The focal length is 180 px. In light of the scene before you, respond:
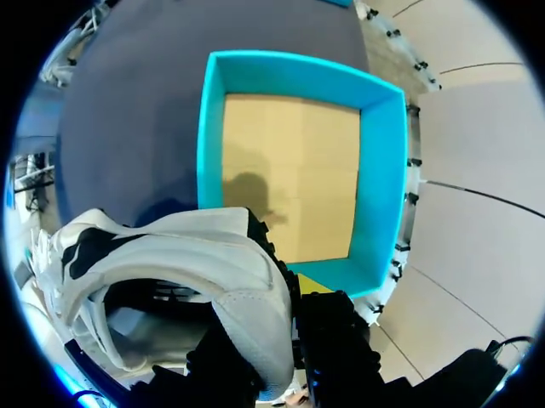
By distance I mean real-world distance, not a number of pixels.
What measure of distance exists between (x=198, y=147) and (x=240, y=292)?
168 mm

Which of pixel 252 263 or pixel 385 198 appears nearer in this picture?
pixel 252 263

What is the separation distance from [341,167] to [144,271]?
0.365 m

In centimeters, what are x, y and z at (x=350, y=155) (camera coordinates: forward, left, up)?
(35.2, -14.1, 11.5)

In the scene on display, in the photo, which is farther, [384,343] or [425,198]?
[384,343]

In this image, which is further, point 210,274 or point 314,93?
point 314,93

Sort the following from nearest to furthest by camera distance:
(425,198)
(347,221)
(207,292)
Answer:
(207,292)
(347,221)
(425,198)

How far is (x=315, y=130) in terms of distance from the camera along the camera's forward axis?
0.327 metres

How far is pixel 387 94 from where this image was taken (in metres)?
0.225

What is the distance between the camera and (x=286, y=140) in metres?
0.322

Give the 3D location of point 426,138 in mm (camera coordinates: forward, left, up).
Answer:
(1108, -1235, 611)

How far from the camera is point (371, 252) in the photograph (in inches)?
12.78

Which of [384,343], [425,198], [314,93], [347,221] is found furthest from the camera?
[384,343]

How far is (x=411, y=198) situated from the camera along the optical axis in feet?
4.270

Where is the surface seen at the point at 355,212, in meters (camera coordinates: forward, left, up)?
(0.384, -0.161, -0.009)

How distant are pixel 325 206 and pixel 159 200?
0.348m

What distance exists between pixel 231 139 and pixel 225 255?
0.272 m

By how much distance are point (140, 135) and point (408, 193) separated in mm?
1751

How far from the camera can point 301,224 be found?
1.212ft

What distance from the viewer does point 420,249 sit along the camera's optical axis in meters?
1.268

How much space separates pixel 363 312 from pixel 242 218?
2.119 m

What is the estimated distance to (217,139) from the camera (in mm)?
252

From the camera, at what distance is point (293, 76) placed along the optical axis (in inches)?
8.48
